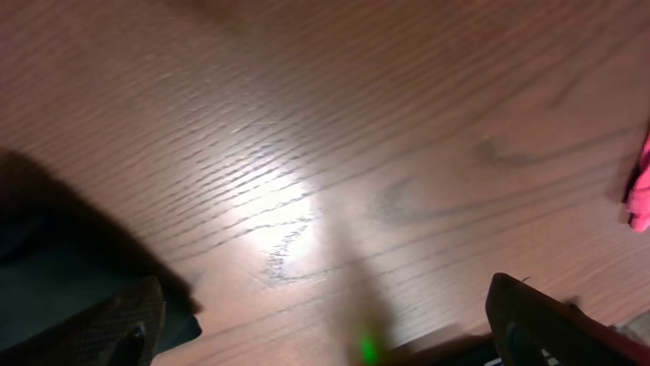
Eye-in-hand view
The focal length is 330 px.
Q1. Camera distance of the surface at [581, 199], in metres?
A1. It's roughly 0.248 m from the lens.

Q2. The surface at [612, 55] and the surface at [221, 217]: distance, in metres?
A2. Approximately 0.262 m.

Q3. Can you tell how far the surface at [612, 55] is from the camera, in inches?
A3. Approximately 7.8 in.

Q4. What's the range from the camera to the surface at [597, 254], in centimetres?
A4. I'd say 27.8 cm.

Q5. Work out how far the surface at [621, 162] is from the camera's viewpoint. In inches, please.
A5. I'd say 9.3 in.

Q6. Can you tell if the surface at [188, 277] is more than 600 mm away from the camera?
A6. No

